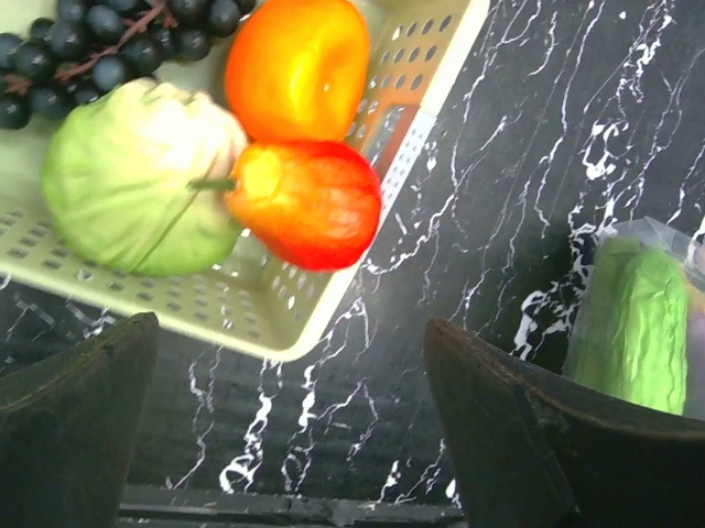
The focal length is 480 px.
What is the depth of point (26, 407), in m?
0.078
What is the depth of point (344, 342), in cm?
35.0
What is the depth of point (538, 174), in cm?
34.0
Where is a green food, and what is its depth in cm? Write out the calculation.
Position in the image: (151, 140)
Edge pixels: (137, 273), (149, 80)
Size in pixels = √((149 - 137)² + (273 - 80)²) = 193 px
Actual size ≈ 8.5 cm
Distance = focal length · actual size / size in pixels = 480 · 8.5 / 193 = 21.1 cm
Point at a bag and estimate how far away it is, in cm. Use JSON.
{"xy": [670, 347], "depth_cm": 30.1}
